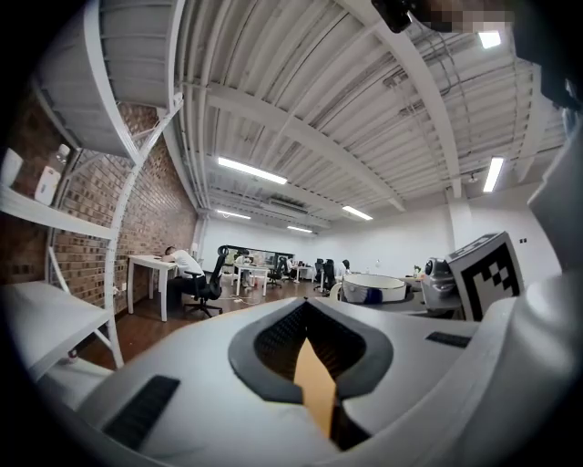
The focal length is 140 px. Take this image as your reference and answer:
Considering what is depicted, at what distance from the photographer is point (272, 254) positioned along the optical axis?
4827mm

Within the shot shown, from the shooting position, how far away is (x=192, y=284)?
1502mm

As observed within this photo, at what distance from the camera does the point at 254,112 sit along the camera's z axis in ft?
4.078

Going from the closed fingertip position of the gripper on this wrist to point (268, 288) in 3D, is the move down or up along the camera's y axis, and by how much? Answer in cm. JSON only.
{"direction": "down", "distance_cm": 166.0}

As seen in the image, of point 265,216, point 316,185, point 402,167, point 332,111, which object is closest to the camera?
point 332,111

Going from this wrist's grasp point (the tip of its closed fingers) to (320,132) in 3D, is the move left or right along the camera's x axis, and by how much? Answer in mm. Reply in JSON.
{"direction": "right", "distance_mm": 296}

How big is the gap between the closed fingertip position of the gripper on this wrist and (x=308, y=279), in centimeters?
562.9

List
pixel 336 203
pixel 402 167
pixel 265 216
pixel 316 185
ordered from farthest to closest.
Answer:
pixel 265 216
pixel 336 203
pixel 316 185
pixel 402 167

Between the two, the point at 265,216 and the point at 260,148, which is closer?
the point at 260,148

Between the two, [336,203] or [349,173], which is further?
[336,203]

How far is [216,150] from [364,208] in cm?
428.4

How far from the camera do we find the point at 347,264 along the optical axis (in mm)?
3371

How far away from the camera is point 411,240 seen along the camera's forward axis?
10.260ft

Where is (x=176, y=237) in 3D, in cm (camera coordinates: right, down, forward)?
(-288.6, 15.7, 259.0)

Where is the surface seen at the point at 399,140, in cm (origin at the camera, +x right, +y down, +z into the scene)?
(153.2, -139.1, 158.6)

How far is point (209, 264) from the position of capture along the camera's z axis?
12.853ft

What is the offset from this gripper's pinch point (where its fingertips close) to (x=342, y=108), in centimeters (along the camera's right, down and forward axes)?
(53.8, -158.7, 121.6)

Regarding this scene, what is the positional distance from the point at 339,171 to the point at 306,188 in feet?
3.291

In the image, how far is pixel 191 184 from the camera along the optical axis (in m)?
2.863

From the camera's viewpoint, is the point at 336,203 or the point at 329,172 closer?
the point at 329,172

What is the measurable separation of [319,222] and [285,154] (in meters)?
3.127

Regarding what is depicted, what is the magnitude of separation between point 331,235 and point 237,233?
11.210 feet

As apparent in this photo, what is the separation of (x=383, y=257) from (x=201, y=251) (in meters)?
5.611

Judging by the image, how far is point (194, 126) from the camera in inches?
58.70

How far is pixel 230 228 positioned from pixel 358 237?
169.07 inches

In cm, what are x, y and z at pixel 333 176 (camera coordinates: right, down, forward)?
(74.6, -117.2, 278.9)

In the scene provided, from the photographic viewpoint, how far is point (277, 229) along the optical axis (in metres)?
4.952
